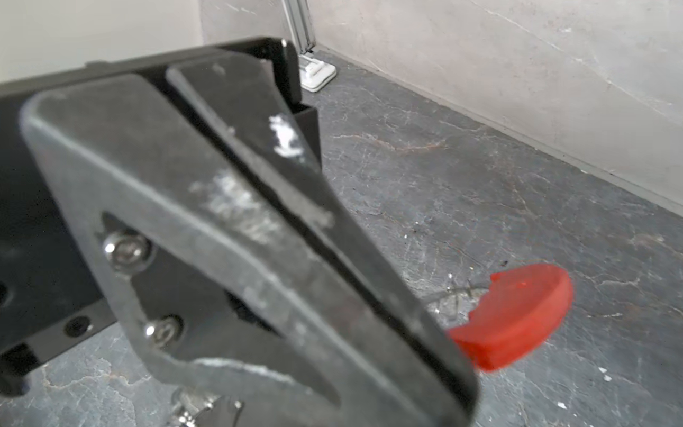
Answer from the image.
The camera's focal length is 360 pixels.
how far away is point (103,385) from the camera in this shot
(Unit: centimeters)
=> It's about 42.3 centimeters away.
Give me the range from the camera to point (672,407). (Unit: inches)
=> Roughly 12.5 inches from the viewpoint.
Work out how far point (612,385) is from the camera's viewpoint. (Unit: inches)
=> I'd estimate 13.1 inches.
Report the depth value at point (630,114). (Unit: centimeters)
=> 40.4 centimeters from the camera.
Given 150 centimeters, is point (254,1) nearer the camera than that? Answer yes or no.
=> Yes
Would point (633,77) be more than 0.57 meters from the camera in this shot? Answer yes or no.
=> No
